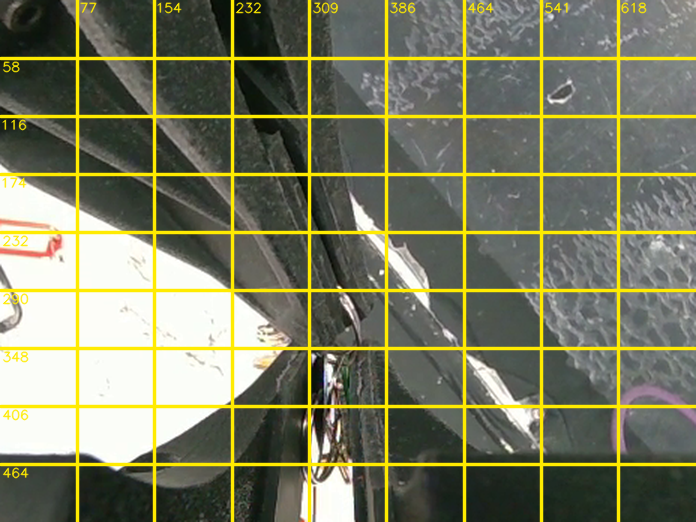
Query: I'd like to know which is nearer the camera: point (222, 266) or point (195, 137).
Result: Point (195, 137)
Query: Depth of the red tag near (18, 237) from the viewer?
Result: ~36.6 cm
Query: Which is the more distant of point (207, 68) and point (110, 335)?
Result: Point (110, 335)
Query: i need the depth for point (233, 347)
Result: ~37.6 cm
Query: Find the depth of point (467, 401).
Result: ~39.5 cm
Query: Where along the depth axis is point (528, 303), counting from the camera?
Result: ~41.5 cm
